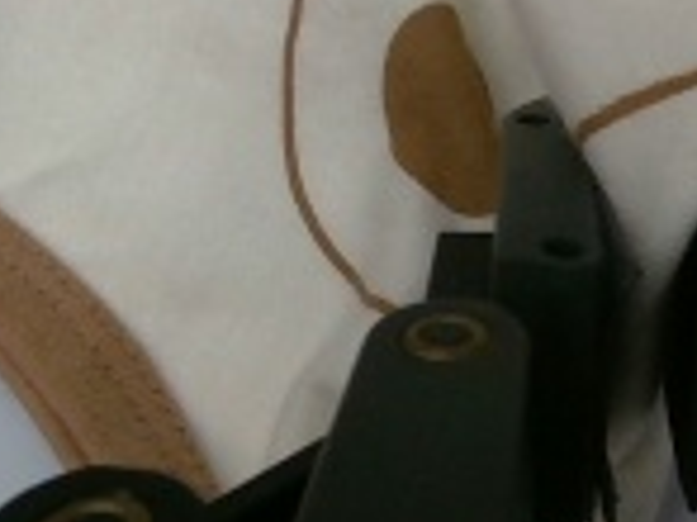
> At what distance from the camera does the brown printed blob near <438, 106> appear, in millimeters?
115 millimeters
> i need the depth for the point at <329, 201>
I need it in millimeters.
114 millimeters
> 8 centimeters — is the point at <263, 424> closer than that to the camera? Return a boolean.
False
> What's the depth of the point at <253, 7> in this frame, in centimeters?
12.4 centimeters
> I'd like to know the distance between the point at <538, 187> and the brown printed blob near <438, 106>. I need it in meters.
0.029 meters
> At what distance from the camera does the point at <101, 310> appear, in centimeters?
12.2 centimeters
